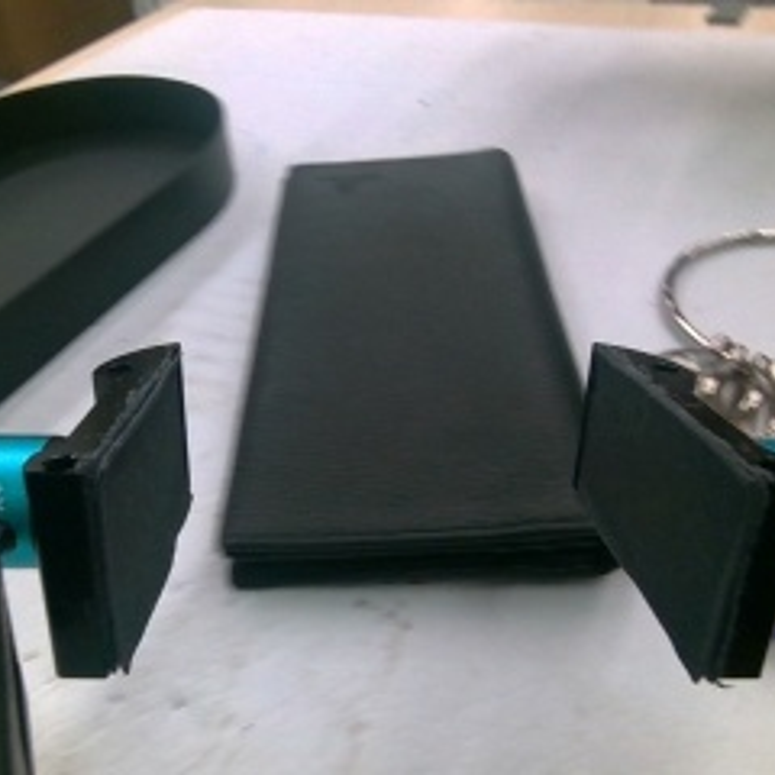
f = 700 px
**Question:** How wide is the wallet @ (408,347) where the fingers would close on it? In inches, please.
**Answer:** 3.6 in

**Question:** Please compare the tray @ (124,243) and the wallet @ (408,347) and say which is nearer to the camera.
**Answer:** The wallet

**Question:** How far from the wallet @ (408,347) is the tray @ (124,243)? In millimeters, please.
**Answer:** 116 mm

